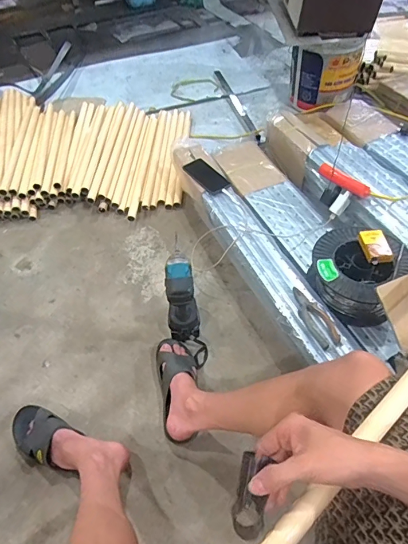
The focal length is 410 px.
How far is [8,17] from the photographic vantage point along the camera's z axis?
2.272 m

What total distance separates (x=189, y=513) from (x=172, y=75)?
5.730ft

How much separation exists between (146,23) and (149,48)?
15.9 cm

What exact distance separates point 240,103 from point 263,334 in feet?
3.660

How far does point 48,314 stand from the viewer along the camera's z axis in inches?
44.91

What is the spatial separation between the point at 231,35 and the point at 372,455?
7.380ft

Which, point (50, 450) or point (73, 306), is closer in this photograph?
point (50, 450)

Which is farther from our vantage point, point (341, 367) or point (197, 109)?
point (197, 109)

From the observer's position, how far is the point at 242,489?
1.466ft

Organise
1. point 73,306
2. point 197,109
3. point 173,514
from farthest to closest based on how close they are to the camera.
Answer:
1. point 197,109
2. point 73,306
3. point 173,514

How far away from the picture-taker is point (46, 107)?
1709mm

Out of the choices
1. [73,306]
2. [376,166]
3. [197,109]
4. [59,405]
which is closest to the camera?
[59,405]

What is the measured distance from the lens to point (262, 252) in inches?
41.66

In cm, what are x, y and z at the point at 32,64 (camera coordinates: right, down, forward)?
(-84.4, -102.1, 201.8)

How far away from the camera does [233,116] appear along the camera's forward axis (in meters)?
1.709

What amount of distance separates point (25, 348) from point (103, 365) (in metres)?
0.217

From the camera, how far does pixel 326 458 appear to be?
42.1 cm

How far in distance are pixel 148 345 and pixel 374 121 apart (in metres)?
1.158

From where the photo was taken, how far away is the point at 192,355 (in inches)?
40.80

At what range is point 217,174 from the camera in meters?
1.242

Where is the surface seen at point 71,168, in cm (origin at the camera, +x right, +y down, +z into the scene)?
(-46.0, -36.0, 142.3)

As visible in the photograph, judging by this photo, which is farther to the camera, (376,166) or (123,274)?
(376,166)

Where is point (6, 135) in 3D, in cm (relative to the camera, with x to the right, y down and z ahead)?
(-75.6, -52.3, 157.2)
